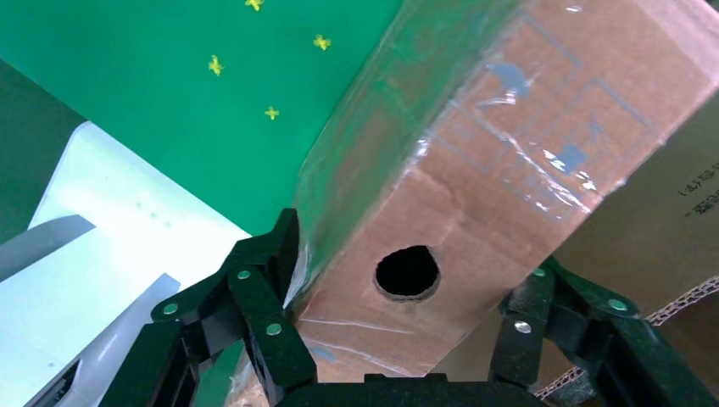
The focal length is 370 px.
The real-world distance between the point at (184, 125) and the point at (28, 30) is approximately 6.0 inches.
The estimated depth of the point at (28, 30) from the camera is 12.8 inches.
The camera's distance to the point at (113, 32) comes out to 12.5 inches.
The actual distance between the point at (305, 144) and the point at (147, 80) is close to 6.0 inches.
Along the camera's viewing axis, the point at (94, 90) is 13.4 inches out.
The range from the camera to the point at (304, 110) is 13.1 inches.
